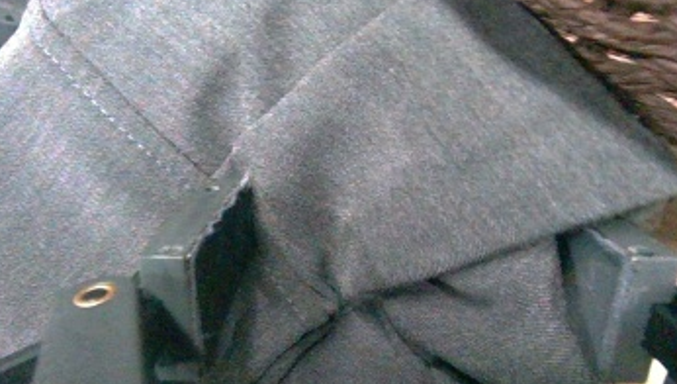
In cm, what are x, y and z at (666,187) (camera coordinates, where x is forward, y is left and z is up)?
(7.3, -5.7, 0.1)

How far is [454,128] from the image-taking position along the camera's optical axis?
7.9 centimetres

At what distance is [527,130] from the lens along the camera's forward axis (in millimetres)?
76

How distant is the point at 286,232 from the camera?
9.1cm

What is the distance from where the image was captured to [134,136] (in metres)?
0.105

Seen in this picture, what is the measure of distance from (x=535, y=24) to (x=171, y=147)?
0.082m

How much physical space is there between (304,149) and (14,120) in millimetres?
99

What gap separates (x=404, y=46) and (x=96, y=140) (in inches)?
3.26

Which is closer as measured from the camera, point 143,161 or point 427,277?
point 427,277

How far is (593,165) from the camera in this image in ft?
0.244

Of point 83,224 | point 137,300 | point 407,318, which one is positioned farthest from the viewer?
point 83,224

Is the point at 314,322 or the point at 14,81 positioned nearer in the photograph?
the point at 314,322

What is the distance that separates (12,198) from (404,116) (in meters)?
0.115

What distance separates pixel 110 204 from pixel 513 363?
98 mm

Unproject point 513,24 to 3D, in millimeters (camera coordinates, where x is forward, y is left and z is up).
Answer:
(78, -33, 31)

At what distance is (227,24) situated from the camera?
9.8cm

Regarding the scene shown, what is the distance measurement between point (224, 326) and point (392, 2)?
7.3cm

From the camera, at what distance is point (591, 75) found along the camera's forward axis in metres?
0.077

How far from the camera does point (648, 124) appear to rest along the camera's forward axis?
78mm

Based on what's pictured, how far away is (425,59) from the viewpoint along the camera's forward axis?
8.2 cm

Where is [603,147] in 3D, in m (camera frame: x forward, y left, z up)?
(0.075, -0.047, 0.008)

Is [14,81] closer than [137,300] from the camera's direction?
No

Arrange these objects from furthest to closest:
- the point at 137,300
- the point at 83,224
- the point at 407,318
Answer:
the point at 83,224, the point at 407,318, the point at 137,300
